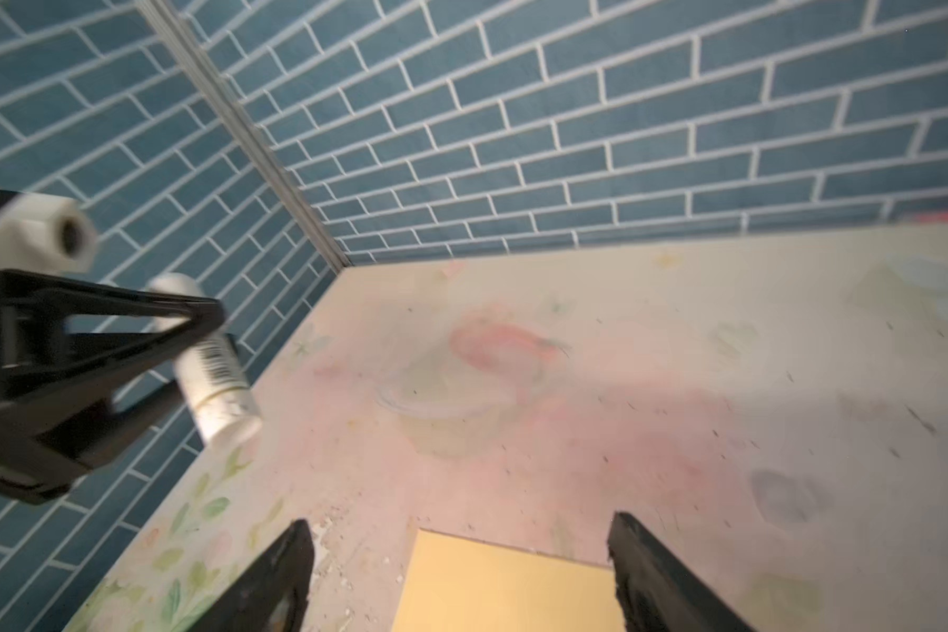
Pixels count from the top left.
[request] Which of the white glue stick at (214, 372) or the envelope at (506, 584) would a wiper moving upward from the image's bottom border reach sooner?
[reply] the envelope
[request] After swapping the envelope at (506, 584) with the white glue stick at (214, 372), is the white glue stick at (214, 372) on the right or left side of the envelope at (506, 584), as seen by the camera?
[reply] right
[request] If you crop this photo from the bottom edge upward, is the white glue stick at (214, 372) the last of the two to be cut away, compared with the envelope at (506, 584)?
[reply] yes
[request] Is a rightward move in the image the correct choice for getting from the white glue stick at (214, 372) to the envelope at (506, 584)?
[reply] yes
